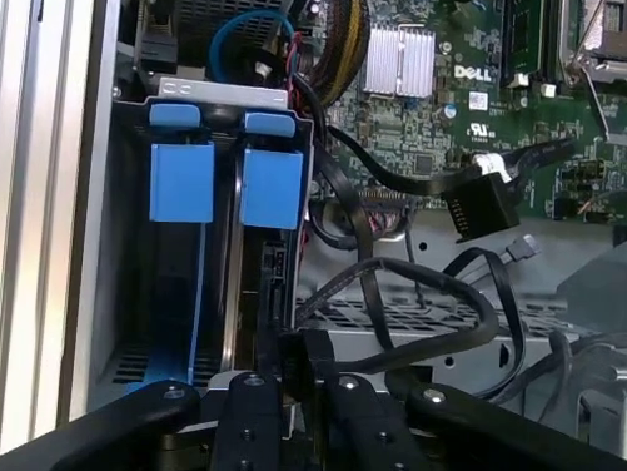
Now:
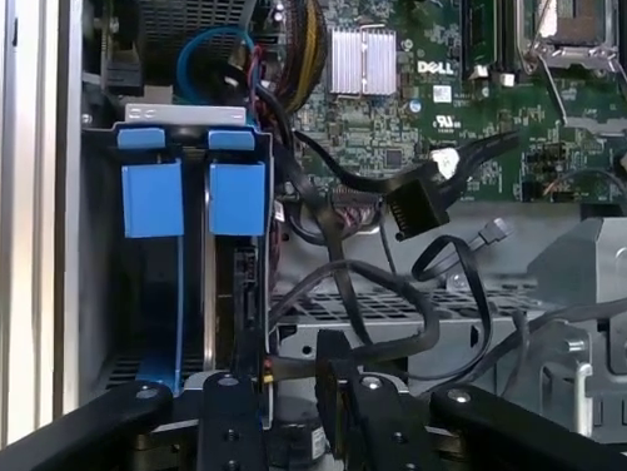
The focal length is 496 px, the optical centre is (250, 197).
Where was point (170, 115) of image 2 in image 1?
[207, 93]
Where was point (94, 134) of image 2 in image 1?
[123, 109]
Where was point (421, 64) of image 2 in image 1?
[458, 69]
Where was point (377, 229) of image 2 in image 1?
[401, 237]
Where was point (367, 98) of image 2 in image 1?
[400, 99]
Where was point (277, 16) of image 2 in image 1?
[313, 8]
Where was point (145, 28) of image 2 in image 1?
[181, 5]
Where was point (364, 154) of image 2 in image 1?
[393, 158]
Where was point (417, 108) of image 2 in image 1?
[451, 114]
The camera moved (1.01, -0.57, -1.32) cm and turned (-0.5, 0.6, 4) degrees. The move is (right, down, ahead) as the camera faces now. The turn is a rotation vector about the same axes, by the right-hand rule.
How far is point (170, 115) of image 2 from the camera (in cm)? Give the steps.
In image 1: (207, 93)
Lens distortion: small
With the camera's turn undone = (207, 93) rotated by (0.5, -0.6, -4) degrees = (194, 92)
Disparity in x = 194 − 170 = 24 px
Pixels from centre = 194 − 250 = -56 px
Depth = (focal length × move right − pixels from centre × move ahead) / disparity = (496 × 1.01 − (-56) × (-1.32)) / 24 = (500.96 − 73.92) / 24 = 427.04 / 24 = 17.8 cm
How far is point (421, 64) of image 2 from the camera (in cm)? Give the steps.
In image 1: (458, 69)
Lens distortion: small
With the camera's turn undone = (458, 69) rotated by (0.5, -0.6, -4) degrees = (443, 51)
Disparity in x = 443 − 421 = 22 px
Pixels from centre = 443 − 250 = 193 px
Depth = (focal length × move right − pixels from centre × move ahead) / disparity = (496 × 1.01 − 193 × (-1.32)) / 22 = (500.96 − (-254.76)) / 22 = 755.72 / 22 = 34.4 cm
